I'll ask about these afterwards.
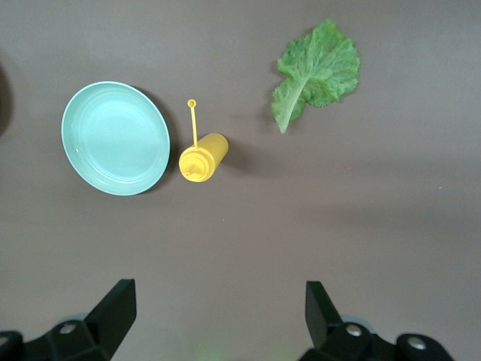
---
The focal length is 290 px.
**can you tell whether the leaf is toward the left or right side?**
Right

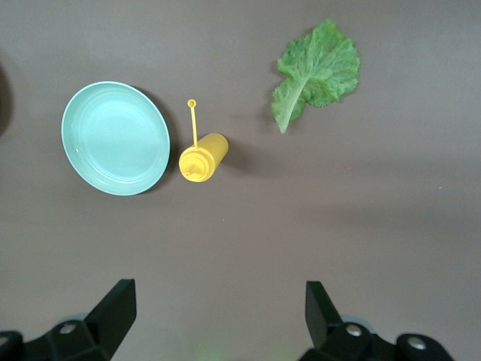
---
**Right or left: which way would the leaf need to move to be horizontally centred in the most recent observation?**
Left

